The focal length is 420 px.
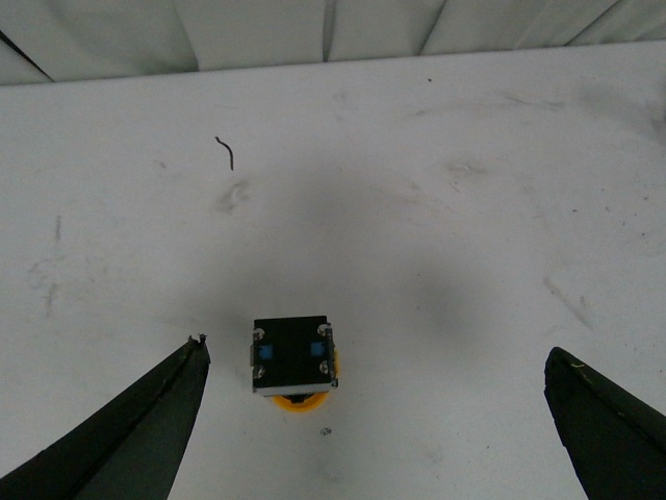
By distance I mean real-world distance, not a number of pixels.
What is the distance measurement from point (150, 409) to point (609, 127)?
0.396 metres

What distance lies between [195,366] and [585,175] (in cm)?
33.1

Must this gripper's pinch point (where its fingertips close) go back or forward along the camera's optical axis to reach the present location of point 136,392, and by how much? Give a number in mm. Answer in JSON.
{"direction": "back", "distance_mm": 24}

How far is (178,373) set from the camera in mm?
84

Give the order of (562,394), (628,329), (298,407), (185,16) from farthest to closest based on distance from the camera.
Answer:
(185,16), (628,329), (298,407), (562,394)

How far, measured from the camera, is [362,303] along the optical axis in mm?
266

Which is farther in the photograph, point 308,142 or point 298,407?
point 308,142

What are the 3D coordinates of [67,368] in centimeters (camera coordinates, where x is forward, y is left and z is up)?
(24.2, 15.7, -6.6)

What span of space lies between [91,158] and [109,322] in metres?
0.132

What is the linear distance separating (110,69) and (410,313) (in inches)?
11.84

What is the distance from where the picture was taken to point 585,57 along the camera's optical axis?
1.230 ft

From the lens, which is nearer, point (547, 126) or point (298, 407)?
point (298, 407)

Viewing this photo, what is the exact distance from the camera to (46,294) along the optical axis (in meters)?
0.261

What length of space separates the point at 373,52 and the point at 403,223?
0.163 metres

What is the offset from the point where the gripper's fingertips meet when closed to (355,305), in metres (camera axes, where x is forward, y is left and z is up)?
(0.163, -0.005, -0.010)

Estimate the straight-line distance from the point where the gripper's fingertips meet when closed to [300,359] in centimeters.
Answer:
7.9

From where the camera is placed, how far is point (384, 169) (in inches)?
12.30

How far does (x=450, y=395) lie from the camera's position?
24.3cm

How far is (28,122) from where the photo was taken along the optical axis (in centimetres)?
31.9

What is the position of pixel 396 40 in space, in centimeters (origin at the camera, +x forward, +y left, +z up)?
(34.4, -5.3, 18.0)

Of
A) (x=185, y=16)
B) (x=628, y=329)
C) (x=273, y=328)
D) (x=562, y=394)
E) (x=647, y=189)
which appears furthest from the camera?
(x=647, y=189)

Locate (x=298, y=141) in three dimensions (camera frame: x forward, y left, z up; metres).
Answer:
(0.321, 0.027, 0.089)

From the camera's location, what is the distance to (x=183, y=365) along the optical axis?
0.282ft

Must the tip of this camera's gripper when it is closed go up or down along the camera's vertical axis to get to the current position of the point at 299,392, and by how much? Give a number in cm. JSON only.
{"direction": "down", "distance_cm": 3.7}

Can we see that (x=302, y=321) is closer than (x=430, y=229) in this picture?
Yes

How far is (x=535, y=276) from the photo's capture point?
0.916 ft

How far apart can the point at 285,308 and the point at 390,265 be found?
0.076m
